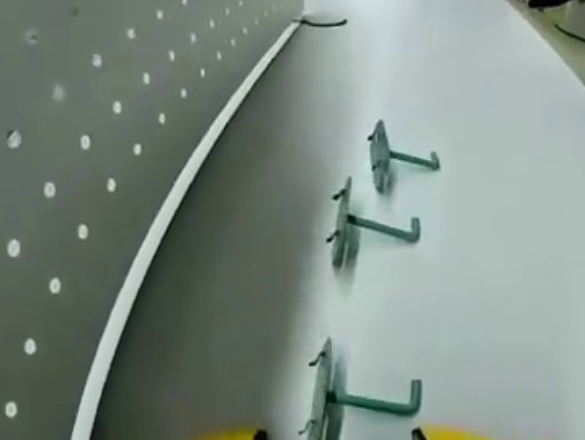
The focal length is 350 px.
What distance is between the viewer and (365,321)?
0.461 ft

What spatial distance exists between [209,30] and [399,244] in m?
0.180

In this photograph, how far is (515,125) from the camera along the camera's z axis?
0.733 feet

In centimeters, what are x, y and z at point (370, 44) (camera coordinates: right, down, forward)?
(7.5, -18.7, 32.6)

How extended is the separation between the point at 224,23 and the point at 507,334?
25.7 centimetres

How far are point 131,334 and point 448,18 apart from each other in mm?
515

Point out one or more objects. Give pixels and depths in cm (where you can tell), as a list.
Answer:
- grey pegboard mounting plate (22, 148)
- black cable (324, 22)
- white table (546, 247): 15.2 cm

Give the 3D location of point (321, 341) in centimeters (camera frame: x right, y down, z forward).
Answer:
(1.1, 5.0, 13.8)

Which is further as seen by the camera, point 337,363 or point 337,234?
point 337,234

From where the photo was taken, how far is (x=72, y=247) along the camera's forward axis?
12.1 cm

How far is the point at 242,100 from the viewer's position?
0.268m

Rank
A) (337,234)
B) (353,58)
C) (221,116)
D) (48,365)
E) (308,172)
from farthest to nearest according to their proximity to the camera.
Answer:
(353,58) > (221,116) > (308,172) > (337,234) > (48,365)

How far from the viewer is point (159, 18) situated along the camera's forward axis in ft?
0.489

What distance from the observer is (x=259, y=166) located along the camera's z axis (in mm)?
212

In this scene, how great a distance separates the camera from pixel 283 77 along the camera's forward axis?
28.8cm

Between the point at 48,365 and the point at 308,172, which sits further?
the point at 308,172

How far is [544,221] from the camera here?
0.163 meters

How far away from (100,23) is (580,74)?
332.8 centimetres
